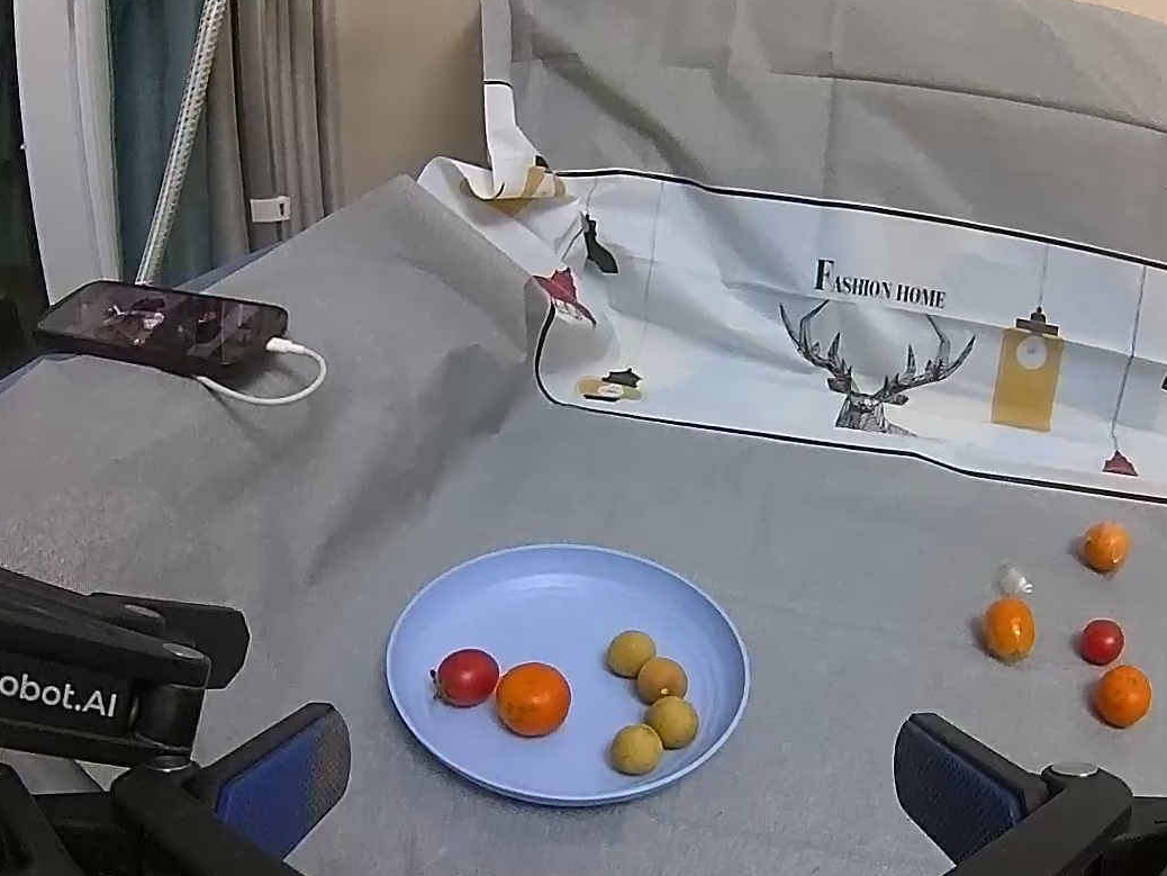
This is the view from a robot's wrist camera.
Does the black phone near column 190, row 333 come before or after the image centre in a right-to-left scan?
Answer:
After
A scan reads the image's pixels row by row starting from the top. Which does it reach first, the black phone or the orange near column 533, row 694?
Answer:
The black phone
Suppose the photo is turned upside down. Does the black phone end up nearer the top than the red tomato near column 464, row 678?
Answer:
No
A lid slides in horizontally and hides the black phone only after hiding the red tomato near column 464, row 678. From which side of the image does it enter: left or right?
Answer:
Right
